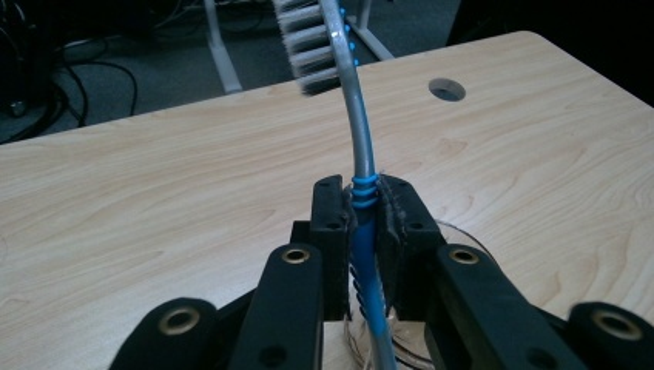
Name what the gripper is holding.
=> A blue and grey toothbrush
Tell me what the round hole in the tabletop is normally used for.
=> Passing cables through
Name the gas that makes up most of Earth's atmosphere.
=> Nitrogen
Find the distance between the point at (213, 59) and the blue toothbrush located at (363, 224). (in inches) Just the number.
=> 66.9
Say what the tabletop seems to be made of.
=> It seems to be made of light wood or wood-look laminate.
